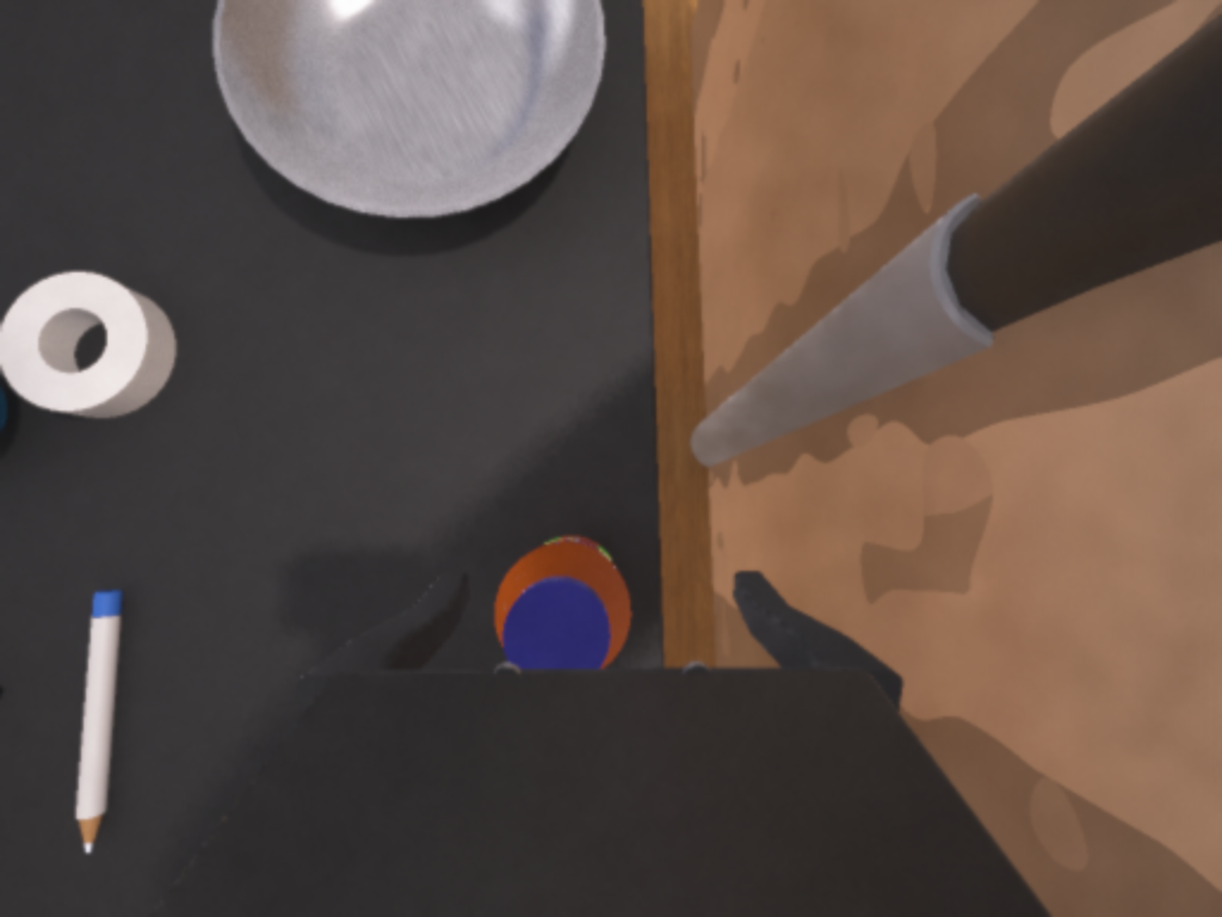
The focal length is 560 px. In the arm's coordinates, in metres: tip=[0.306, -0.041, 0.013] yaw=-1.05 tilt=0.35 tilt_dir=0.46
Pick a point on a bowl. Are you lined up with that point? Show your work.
Bowl: pixel (409, 94)
Going straight down, the gripper lands at: (599, 576)
Gap right in the image ≈ -0.102 m
Gap up in the image ≈ 0.246 m
Image right, in the arm's axes = (cos(yaw), sin(yaw)) = (cos(-1.05), sin(-1.05)) = (0.498, -0.867)
Image up, in the arm's axes = (-sin(yaw), cos(yaw)) = (0.867, 0.498)
Move = gap right * image right + gap up * image up = -0.102 * (0.498, -0.867) + 0.246 * (0.867, 0.498) = (0.162, 0.211) m
Target = tip + move = (0.306, -0.041) + (0.162, 0.211) = (0.468, 0.170) m
Distance to move = sqrt(0.162^2 + 0.211^2) = 0.266 m
Lined up (within 0.02 m)? 0.266 >= 0.02, so no
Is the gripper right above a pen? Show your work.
Pen: pixel (99, 712)
Going straight down, the gripper lands at: (599, 576)
Gap right in the image ≈ -0.229 m
Gap up in the image ≈ -0.070 m
Image right, in the arm's axes = (cos(yaw), sin(yaw)) = (cos(-1.05), sin(-1.05)) = (0.498, -0.867)
Image up, in the arm's axes = (-sin(yaw), cos(yaw)) = (0.867, 0.498)
Move = gap right * image right + gap up * image up = -0.229 * (0.498, -0.867) + (-0.070) * (0.867, 0.498) = (-0.175, 0.164) m
Target = tip + move = (0.306, -0.041) + (-0.175, 0.164) = (0.131, 0.123) m
Distance to move = sqrt((-0.175)^2 + 0.164^2) = 0.240 m
Lined up (within 0.02 m)? 0.240 >= 0.02, so no
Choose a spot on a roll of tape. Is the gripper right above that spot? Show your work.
Roll of tape: pixel (56, 337)
Going straight down, the gripper lands at: (599, 576)
Gap right in the image ≈ -0.265 m
Gap up in the image ≈ 0.107 m
Image right, in the arm's axes = (cos(yaw), sin(yaw)) = (cos(-1.05), sin(-1.05)) = (0.498, -0.867)
Image up, in the arm's axes = (-sin(yaw), cos(yaw)) = (0.867, 0.498)
Move = gap right * image right + gap up * image up = -0.265 * (0.498, -0.867) + 0.107 * (0.867, 0.498) = (-0.039, 0.283) m
Target = tip + move = (0.306, -0.041) + (-0.039, 0.283) = (0.267, 0.242) m
Distance to move = sqrt((-0.039)^2 + 0.283^2) = 0.286 m
Lined up (within 0.02 m)? 0.286 >= 0.02, so no
